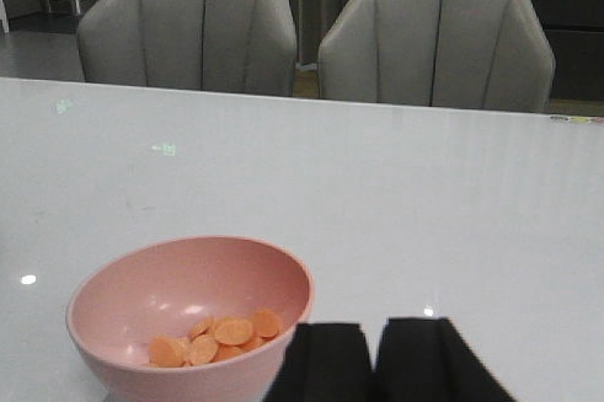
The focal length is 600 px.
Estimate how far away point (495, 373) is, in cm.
37.6
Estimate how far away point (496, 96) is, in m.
1.21
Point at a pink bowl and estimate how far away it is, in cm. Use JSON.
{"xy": [172, 283], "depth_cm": 39.1}
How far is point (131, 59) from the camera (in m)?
1.29
